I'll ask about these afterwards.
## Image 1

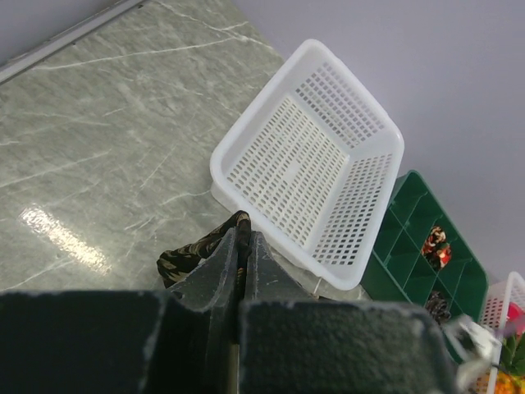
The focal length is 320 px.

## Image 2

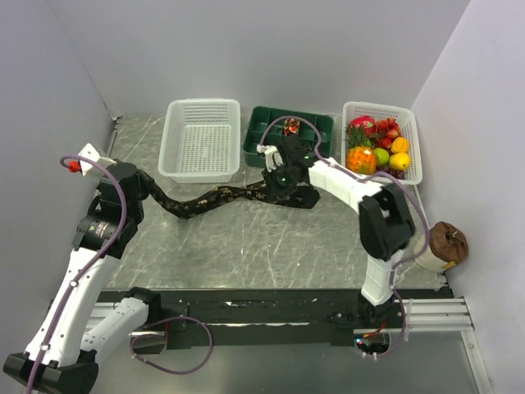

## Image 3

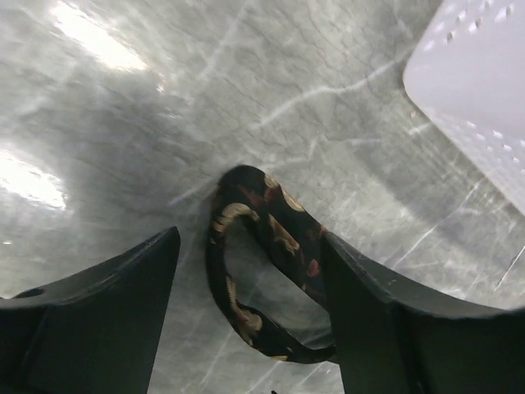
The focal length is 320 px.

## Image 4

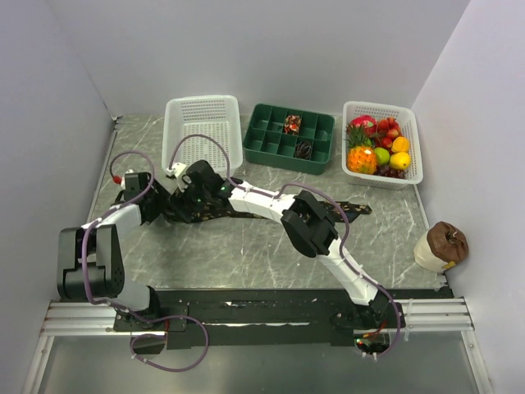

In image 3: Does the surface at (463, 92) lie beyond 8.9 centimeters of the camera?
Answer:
yes
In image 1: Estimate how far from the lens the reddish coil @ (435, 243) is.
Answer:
61.8 centimeters
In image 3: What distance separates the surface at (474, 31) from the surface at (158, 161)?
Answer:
14.5 centimeters
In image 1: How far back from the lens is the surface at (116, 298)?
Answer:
3.4 centimeters
